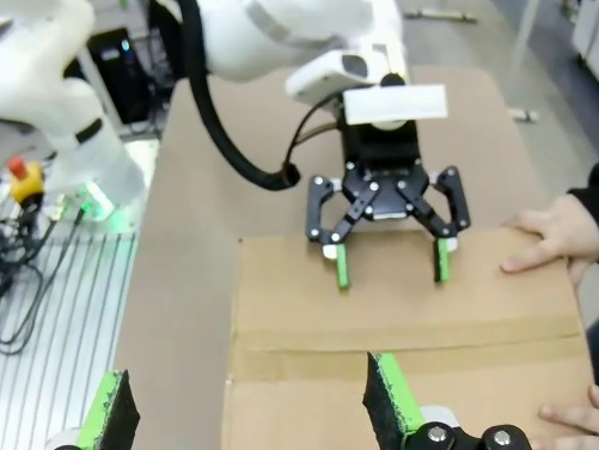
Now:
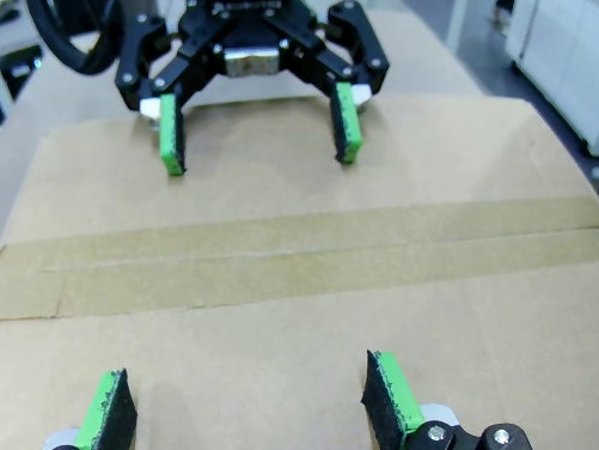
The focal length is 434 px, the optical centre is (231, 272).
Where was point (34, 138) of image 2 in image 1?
[188, 192]
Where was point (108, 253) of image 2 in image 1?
[303, 342]
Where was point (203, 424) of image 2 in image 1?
[356, 435]
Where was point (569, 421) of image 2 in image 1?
hidden
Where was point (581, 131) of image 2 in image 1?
out of view
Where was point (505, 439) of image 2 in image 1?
on the gripper
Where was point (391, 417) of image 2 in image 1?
on the gripper
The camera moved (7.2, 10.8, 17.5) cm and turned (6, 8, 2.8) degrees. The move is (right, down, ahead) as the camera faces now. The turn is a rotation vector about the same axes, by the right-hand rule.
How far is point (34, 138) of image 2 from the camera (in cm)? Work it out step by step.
Match in image 1: (188, 192)
Lens distortion: too large to triangulate
Estimated depth ≈ 45.2 cm
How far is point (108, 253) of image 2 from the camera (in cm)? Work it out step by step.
Match in image 1: (303, 342)
Lens distortion: small
Corrected for the turn = (303, 342) rotated by (-6, -8, -2.8) degrees = (247, 386)
Parallax in x = 247 - 108 = 139 px
Pixels from centre = 247 - 231 = 16 px
Depth = (focal length × move right - pixels from centre × move ahead) / parallax = (434 × 7.2 - 16 × 17.5) / 139 = (3124.8 - 280) / 139 = 2844.8 / 139 = 20.5 cm
